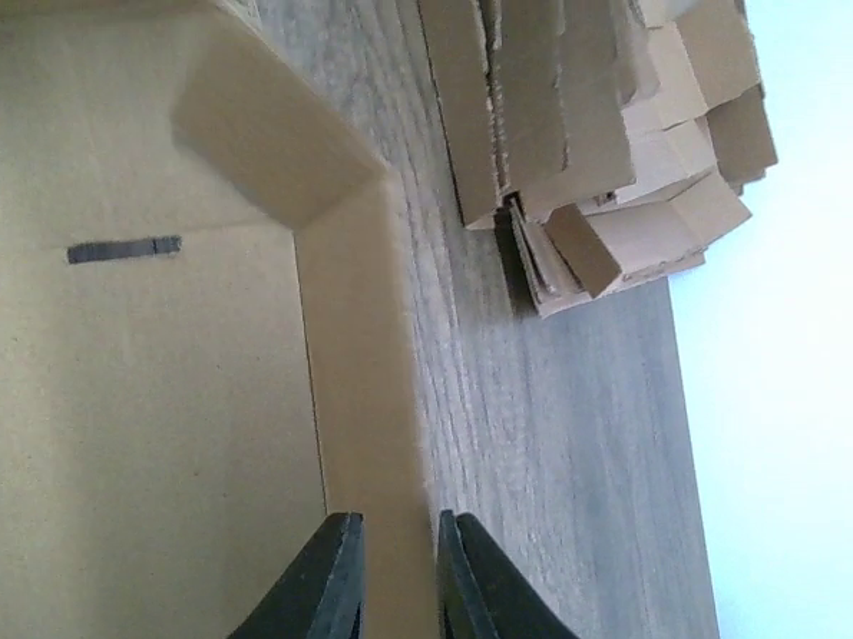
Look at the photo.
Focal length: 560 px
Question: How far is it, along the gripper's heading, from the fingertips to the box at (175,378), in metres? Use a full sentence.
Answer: Along the gripper's pointing direction, the box at (175,378) lies ahead of the fingertips by 0.093 metres.

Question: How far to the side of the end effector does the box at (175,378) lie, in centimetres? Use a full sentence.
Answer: The side-to-side move that centers the gripper on the box at (175,378) is 7.6 centimetres left.

